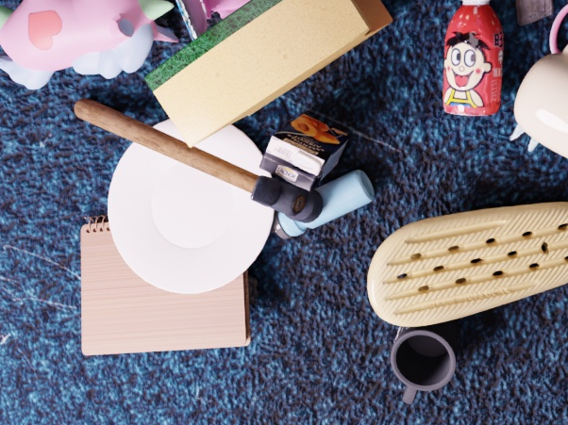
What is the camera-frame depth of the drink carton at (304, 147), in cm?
93.2
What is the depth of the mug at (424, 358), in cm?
97.8
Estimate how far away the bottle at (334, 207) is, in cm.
99.0
